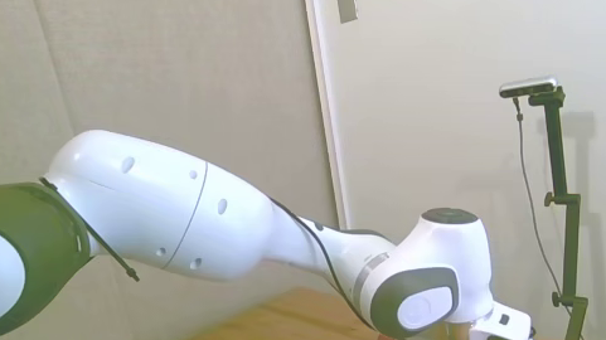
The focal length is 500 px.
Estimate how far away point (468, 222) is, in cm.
57.5
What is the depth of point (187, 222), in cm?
42.6
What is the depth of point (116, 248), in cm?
42.5
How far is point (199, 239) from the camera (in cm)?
43.1
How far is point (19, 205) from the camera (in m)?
0.341
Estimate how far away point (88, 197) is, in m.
0.395
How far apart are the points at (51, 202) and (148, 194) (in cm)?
6.8
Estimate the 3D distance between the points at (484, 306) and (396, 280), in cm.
13.5
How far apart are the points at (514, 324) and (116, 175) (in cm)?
47.1
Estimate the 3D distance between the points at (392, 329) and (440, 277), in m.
0.078
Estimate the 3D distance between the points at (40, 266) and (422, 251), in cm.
36.2
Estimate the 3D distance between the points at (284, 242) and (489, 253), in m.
0.245
